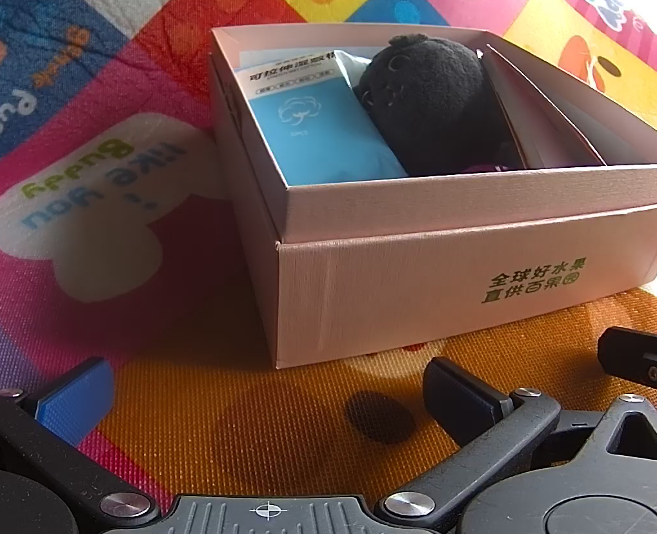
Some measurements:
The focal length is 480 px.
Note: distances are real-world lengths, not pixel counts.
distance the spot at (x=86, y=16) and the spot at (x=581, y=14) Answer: 19.5 in
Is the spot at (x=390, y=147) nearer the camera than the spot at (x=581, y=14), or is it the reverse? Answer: the spot at (x=390, y=147)
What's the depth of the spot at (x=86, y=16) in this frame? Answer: 10.9 in
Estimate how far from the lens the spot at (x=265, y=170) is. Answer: 5.3 in
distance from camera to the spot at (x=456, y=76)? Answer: 7.4 in
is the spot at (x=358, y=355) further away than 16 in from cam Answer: no
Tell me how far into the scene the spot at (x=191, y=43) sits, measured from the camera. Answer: 11.7 in
